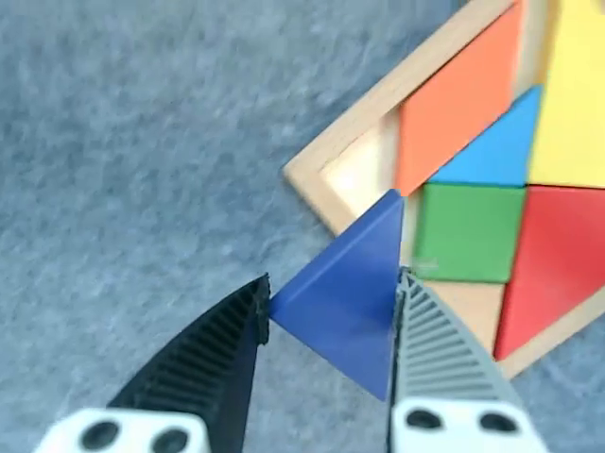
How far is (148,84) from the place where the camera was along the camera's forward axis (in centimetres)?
15.4

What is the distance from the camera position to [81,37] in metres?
0.15

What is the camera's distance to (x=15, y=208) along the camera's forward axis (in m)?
0.17

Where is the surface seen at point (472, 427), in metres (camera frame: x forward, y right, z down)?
(0.072, 0.028, 0.033)

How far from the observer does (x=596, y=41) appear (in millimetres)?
139

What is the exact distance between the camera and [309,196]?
154 mm

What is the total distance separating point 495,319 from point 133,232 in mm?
143

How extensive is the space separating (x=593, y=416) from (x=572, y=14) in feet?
0.52

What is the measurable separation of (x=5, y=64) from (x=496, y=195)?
18.2cm

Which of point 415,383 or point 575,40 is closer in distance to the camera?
point 415,383

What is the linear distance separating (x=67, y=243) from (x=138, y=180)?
0.128 feet

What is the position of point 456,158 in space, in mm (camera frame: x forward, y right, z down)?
(149, 53, -25)

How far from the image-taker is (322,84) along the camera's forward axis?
153mm

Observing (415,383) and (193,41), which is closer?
(415,383)

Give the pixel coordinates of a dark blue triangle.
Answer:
(345,293)

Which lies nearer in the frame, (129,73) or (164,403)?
(164,403)

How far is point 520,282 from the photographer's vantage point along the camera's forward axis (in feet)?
0.52

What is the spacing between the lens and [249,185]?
0.530ft
